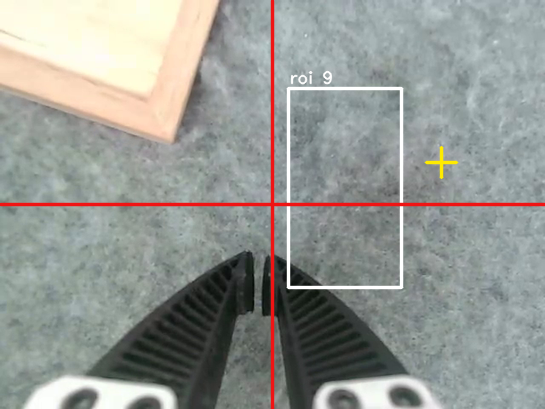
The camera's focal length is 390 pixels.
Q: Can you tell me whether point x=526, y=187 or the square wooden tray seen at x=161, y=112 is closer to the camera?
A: The square wooden tray seen at x=161, y=112.
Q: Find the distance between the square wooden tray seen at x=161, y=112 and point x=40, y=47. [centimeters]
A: 4.0 centimeters.
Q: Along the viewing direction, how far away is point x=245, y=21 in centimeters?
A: 13.9 centimeters.
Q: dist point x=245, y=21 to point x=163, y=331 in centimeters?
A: 10.7 centimeters.
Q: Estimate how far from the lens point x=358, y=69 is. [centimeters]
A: 14.8 centimeters.
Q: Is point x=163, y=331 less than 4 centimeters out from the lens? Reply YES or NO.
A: NO.
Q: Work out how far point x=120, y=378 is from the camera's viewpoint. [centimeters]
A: 7.8 centimeters.
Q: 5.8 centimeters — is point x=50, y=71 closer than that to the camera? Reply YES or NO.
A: NO.
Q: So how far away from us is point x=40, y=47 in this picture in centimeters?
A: 11.9 centimeters.
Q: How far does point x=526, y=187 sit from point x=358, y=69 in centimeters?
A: 9.0 centimeters.
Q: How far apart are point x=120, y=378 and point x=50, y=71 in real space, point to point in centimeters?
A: 9.3 centimeters.
